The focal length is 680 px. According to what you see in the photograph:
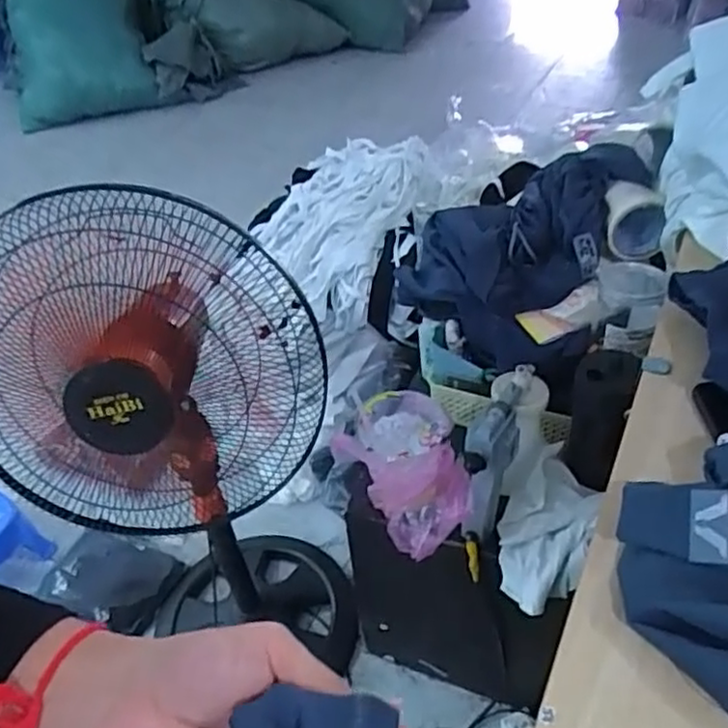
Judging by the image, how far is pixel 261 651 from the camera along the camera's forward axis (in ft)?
1.010

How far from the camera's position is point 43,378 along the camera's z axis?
0.866 meters

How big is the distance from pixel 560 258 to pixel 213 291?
0.484 meters

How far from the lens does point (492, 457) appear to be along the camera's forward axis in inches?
32.62

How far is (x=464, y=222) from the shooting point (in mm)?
1081

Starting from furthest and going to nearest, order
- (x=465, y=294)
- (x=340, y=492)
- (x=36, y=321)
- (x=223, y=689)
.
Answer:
(x=340, y=492), (x=465, y=294), (x=36, y=321), (x=223, y=689)

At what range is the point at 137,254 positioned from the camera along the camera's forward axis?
31.24 inches

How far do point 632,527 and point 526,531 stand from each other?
0.449 metres

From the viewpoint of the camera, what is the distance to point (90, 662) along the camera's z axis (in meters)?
0.318

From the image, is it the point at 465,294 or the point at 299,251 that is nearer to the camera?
the point at 465,294

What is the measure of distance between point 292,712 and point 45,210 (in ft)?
2.020

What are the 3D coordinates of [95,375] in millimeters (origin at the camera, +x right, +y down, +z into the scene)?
(-279, 12, 701)

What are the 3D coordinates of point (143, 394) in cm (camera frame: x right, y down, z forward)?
(-23.0, 3.2, 70.5)

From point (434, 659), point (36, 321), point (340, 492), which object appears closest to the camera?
point (36, 321)

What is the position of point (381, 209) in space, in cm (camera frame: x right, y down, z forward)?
(3.8, -32.6, 142.2)

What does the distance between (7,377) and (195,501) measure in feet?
1.080

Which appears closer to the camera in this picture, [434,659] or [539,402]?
[539,402]

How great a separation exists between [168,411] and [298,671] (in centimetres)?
45.6

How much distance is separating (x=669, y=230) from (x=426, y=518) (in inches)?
18.81

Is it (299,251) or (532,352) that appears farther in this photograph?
(299,251)

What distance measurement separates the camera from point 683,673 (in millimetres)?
420

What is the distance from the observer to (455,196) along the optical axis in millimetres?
1313

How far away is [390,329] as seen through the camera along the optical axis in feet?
4.617
